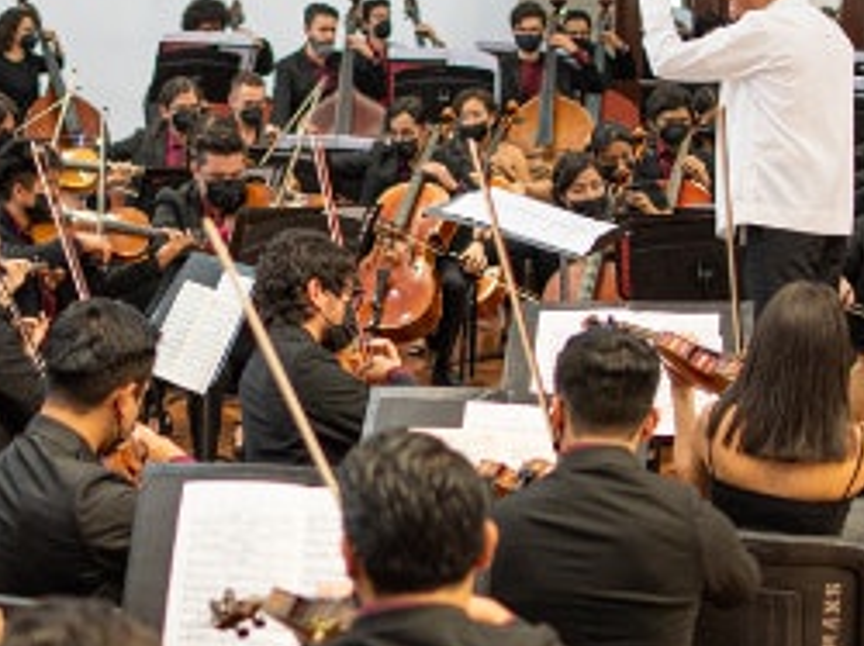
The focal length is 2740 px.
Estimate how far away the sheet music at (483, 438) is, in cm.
521.5
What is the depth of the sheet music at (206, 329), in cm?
656.6
